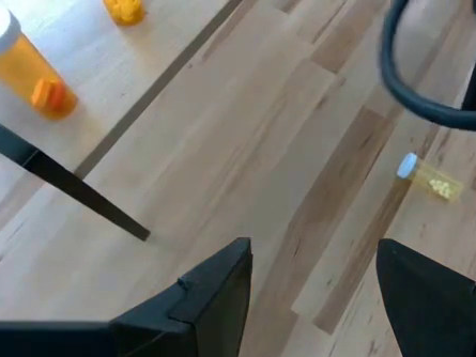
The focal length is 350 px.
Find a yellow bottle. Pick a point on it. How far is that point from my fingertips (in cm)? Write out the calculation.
Where the fingertips would meet: at (321, 255), depth ≈ 11.0 cm
Yellow bottle: at (414, 170), depth ≈ 37.1 cm
Ahead = object depth - fingertip depth = 37.1 - 11.0 = 26.1 cm
Right of the fingertips ≈ 12.4 cm
Down from the fingertips ≈ -4.6 cm
Total distance = sqrt(ahead^2 + right^2 + down^2) = sqrt(26.1^2 + 12.4^2 + (-4.6)^2) = 29.3 cm
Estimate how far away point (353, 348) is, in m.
0.316
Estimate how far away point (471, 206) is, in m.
0.365
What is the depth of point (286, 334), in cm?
31.5
